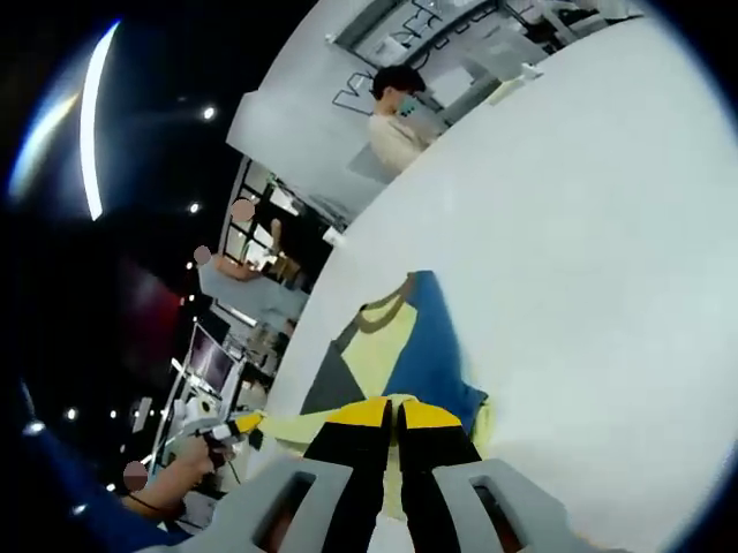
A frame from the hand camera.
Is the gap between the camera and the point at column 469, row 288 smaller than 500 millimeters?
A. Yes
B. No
A. Yes
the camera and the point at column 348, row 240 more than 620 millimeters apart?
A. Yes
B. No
A. Yes
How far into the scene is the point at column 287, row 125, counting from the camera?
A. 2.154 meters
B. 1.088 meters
A. 2.154 meters
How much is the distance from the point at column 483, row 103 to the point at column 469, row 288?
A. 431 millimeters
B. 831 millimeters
B. 831 millimeters
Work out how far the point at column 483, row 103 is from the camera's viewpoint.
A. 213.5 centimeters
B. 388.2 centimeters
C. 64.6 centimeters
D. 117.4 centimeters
C. 64.6 centimeters
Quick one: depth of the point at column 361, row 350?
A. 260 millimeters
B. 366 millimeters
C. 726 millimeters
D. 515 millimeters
B. 366 millimeters
